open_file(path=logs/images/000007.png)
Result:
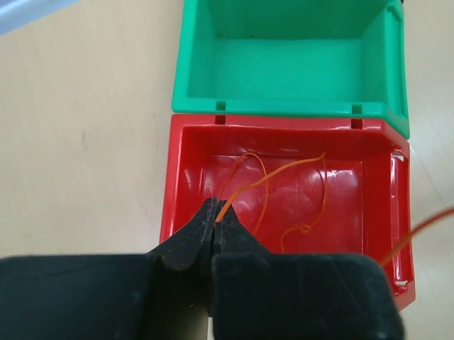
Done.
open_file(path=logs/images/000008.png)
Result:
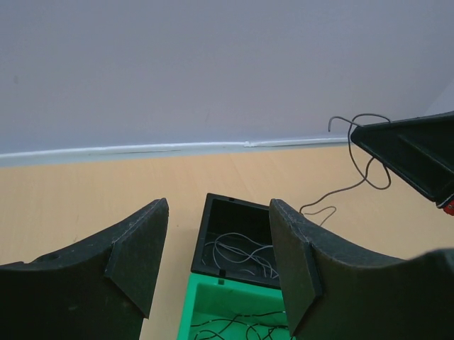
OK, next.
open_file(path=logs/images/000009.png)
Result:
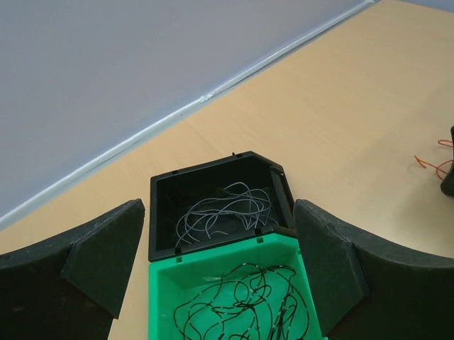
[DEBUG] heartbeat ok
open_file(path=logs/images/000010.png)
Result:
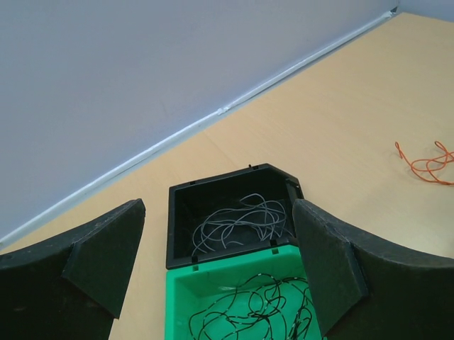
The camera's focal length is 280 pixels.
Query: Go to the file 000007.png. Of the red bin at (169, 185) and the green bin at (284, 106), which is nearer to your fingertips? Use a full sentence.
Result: From the fingertips, the nearer of the red bin at (169, 185) and the green bin at (284, 106) is the red bin.
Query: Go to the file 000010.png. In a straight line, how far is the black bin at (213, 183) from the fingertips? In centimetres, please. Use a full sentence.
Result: The Euclidean distance from the gripper fingertips to the black bin at (213, 183) is 22.8 cm.
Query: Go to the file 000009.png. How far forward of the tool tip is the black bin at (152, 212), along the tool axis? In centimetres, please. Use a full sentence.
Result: The black bin at (152, 212) lies ahead of the gripper tips, along the gripper axis, by 9.2 cm.
